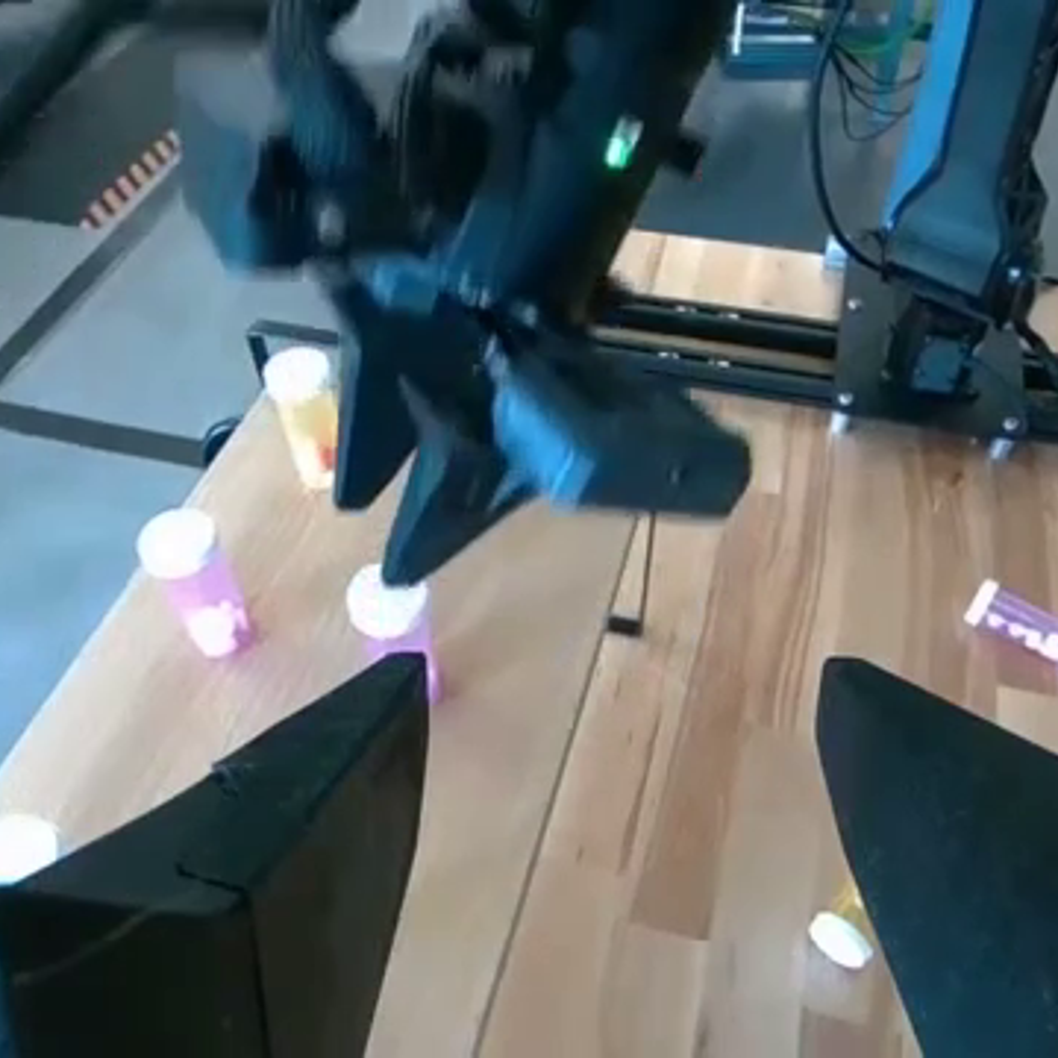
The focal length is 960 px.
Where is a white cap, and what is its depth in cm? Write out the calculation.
Position in the image: (383, 606)
Edge pixels: (347, 590), (417, 620)
Span in pixels = sqrt((417 - 347)^2 + (620 - 590)^2) = 76 px
Physical span ≈ 2.6 cm
Depth = focal length * physical span / span in pixels = 960 * 2.6 / 76 = 32.8 cm
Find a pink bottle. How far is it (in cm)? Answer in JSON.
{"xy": [180, 556], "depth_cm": 33.0}
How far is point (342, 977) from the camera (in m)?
0.076
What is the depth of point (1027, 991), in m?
0.069
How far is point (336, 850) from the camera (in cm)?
7.3
